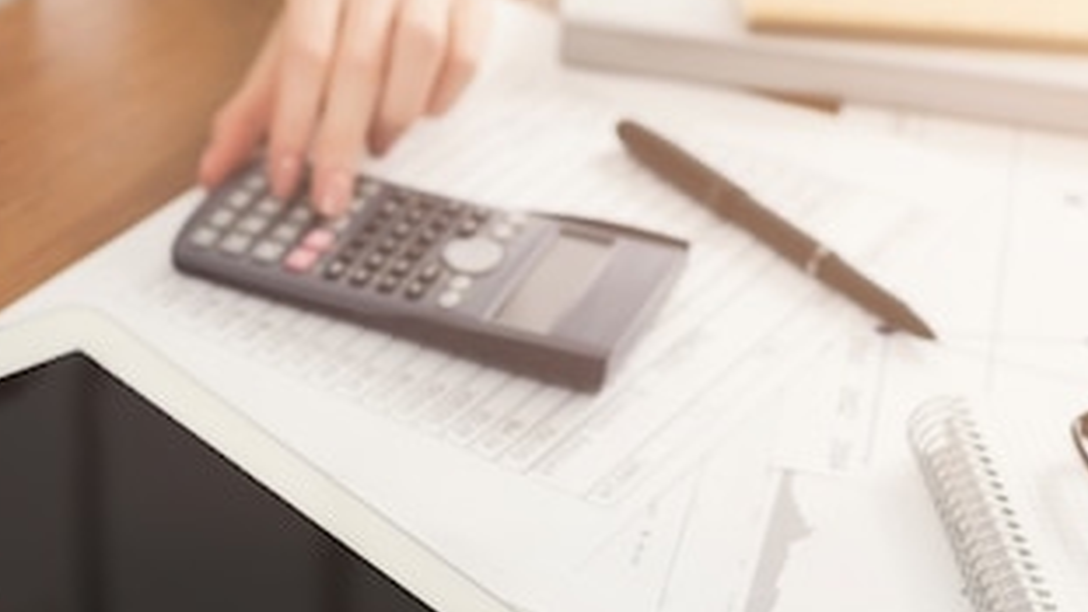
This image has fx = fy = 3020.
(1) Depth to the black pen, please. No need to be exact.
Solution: It's 100 cm away.
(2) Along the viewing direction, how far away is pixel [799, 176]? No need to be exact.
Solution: Approximately 104 cm.
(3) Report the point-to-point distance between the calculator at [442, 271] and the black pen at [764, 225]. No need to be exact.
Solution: It's about 12 cm.
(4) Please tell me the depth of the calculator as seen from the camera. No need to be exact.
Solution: Looks like 96 cm.
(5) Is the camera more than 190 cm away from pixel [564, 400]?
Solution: no
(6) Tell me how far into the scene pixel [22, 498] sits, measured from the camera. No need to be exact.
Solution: Roughly 84 cm.
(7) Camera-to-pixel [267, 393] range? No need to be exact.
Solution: Approximately 93 cm.
